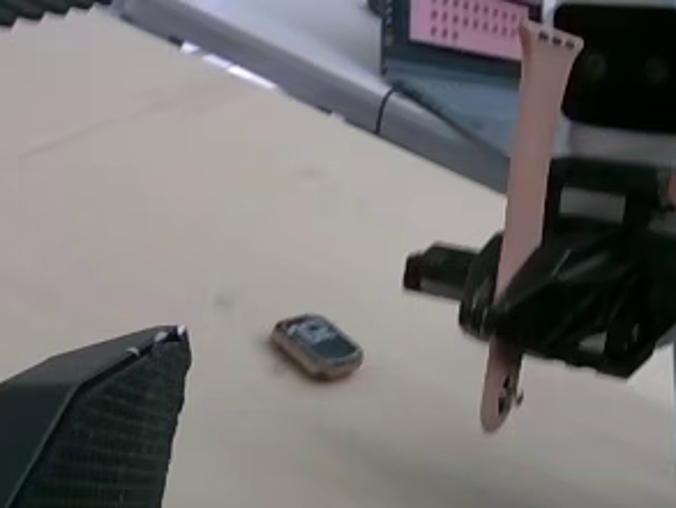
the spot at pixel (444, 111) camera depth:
41.9 inches
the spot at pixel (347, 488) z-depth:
14.1 inches
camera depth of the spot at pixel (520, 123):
8.5 inches
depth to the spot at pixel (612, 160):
11.0 inches
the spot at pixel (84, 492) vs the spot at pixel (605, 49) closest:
The spot at pixel (84, 492)
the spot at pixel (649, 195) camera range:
10.2 inches
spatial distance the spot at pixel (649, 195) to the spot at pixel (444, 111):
32.2 inches
